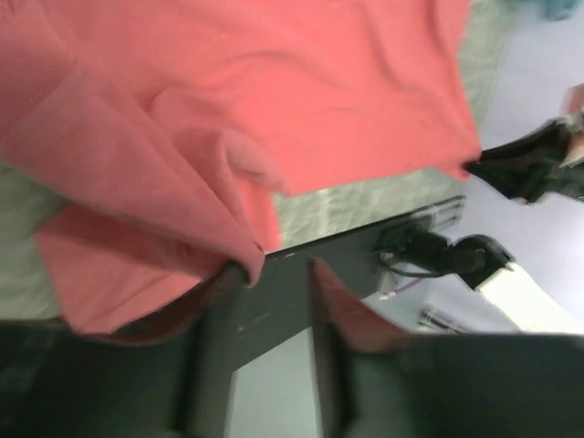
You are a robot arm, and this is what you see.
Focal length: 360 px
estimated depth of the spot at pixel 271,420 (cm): 45.4
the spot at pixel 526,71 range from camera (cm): 68.6
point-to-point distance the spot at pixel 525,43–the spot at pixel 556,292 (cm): 49.7
